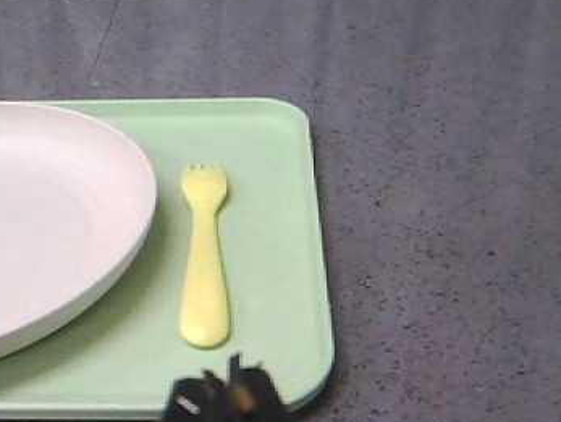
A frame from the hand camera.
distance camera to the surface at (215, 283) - 14.5 inches
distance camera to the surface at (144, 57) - 23.8 inches
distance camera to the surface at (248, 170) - 18.2 inches
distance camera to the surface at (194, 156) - 18.8 inches
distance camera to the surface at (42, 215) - 16.5 inches
